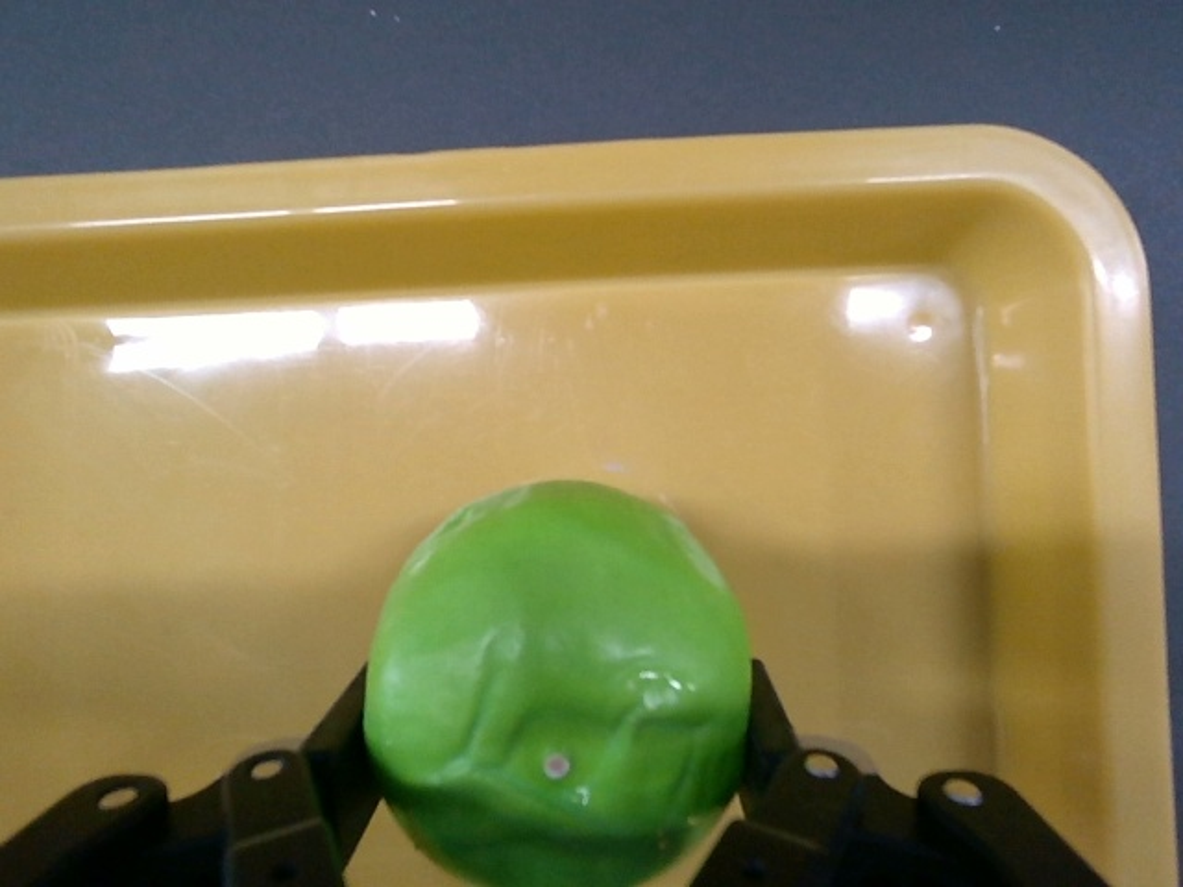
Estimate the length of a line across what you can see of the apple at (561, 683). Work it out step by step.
Physical span ~ 6.8 cm
Opposite edges: (366, 683), (751, 683)
Span in pixels = 751 - 366 = 385 px
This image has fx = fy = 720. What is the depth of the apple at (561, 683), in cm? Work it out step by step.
Depth = focal length * physical span / span in pixels = 720 * 6.8 / 385 = 12.7 cm
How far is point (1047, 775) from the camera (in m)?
0.170
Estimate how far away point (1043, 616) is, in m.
0.169
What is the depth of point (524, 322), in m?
0.186
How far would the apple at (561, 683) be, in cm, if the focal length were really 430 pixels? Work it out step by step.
Depth = focal length * physical span / span in pixels = 430 * 6.8 / 385 = 7.6 cm
